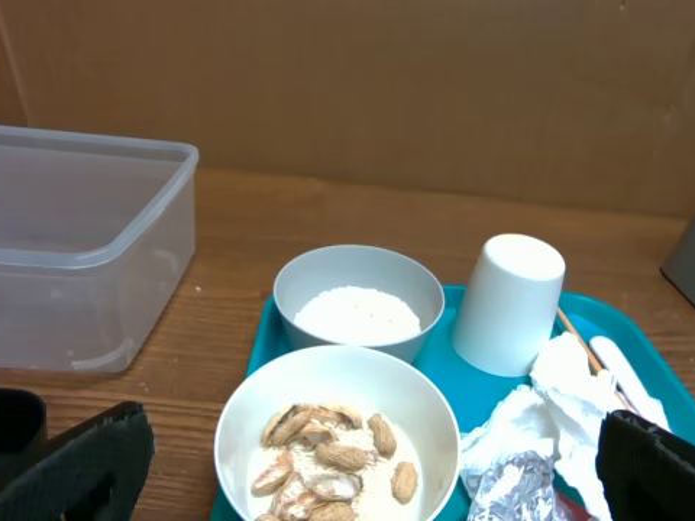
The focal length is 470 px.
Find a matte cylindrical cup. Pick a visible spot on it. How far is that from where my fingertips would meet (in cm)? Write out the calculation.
Where the fingertips would meet: at (372, 428), depth ≈ 9.5 cm
Matte cylindrical cup: at (501, 333), depth ≈ 32.4 cm
Ahead = object depth − fingertip depth = 32.4 − 9.5 = 22.9 cm
Right of the fingertips ≈ 8.7 cm
Down from the fingertips ≈ 1.5 cm
Straight-line distance = √(ahead² + right² + down²) = √(22.9² + 8.7² + 1.5²) = 24.5 cm
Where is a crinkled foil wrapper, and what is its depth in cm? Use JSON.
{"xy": [511, 491], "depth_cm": 23.3}
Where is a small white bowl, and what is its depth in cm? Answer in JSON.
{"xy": [354, 377], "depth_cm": 28.2}
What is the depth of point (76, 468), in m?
0.07
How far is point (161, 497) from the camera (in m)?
0.24
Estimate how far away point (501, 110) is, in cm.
56.0
